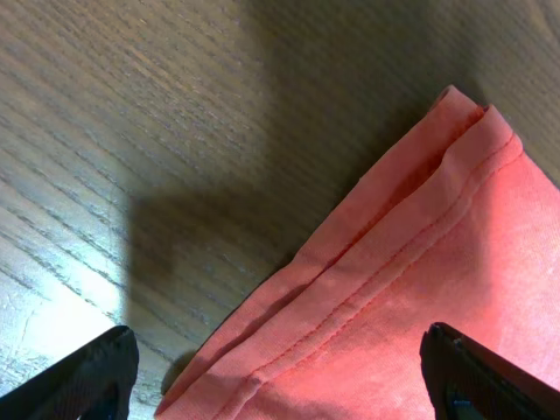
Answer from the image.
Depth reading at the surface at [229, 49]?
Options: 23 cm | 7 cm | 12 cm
12 cm
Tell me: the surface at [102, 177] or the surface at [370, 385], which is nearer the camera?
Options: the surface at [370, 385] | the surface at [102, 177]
the surface at [102, 177]
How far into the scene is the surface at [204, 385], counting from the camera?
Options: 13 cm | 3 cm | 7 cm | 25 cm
13 cm
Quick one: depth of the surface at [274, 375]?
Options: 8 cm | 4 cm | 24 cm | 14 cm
14 cm
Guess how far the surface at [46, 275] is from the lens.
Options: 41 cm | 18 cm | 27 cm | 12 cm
12 cm
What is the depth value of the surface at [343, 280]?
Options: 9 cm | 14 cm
14 cm
